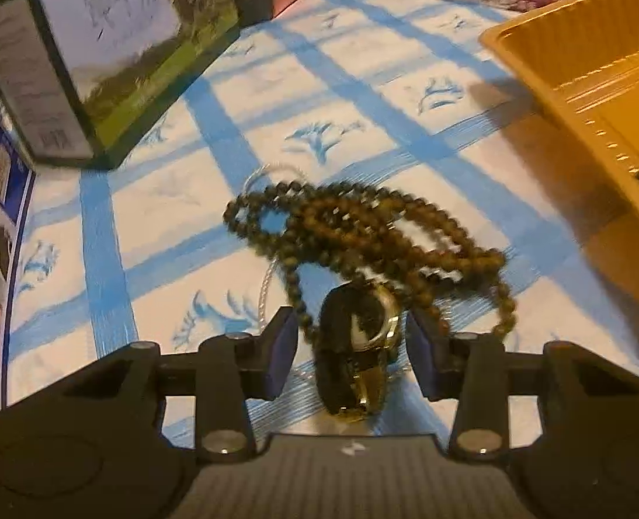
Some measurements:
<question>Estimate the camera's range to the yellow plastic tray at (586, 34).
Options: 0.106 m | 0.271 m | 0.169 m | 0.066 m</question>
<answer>0.271 m</answer>
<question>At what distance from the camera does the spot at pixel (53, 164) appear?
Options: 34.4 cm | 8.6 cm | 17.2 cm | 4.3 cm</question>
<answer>34.4 cm</answer>
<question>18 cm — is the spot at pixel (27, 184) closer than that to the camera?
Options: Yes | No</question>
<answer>No</answer>
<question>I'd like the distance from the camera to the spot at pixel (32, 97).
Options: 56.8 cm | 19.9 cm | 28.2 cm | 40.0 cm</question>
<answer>28.2 cm</answer>
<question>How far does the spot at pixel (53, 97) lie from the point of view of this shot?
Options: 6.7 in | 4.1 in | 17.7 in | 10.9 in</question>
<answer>10.9 in</answer>
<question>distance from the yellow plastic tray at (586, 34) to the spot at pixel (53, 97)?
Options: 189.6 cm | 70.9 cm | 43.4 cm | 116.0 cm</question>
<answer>43.4 cm</answer>
